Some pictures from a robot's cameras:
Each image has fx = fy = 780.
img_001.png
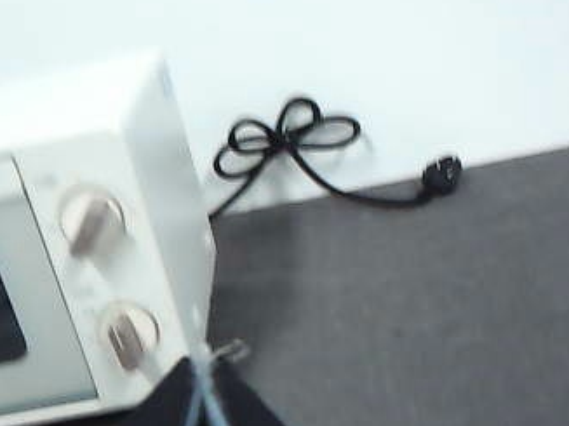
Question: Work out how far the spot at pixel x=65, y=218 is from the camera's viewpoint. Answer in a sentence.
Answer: It's roughly 43.5 centimeters from the lens.

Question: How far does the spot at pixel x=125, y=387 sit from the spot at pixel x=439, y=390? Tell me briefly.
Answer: Around 19.2 centimeters.

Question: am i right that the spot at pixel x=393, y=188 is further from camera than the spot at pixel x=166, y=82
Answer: Yes.

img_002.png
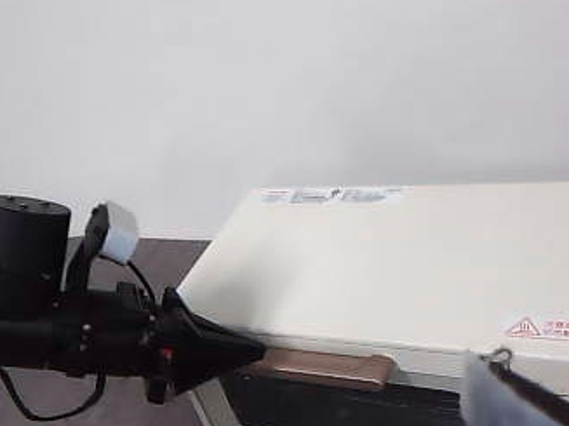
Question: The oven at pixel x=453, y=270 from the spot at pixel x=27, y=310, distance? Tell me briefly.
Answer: 32.2 centimeters

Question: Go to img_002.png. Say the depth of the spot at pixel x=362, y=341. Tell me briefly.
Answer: Approximately 58.5 centimeters.

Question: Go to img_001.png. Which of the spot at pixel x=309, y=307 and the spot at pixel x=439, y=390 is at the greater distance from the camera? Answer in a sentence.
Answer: I think the spot at pixel x=309, y=307.

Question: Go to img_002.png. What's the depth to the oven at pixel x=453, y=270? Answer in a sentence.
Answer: It's about 62.2 centimeters away.

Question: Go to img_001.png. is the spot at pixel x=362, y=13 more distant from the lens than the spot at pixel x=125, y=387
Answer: Yes.

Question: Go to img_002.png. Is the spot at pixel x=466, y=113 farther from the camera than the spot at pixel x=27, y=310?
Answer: Yes.

